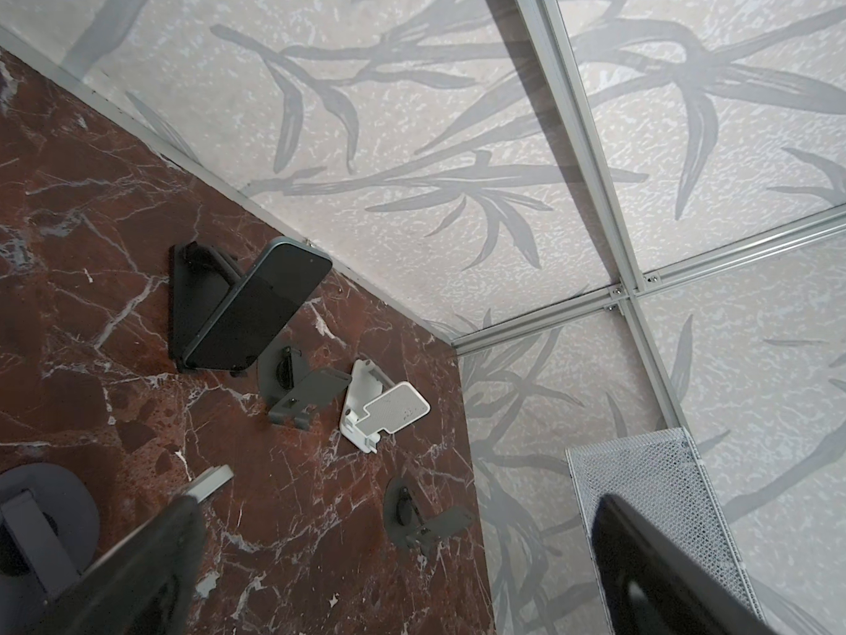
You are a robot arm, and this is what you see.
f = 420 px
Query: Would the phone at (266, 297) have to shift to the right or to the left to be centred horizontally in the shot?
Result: right
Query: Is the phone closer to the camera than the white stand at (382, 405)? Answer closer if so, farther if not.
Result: closer
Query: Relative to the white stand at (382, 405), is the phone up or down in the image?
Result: up
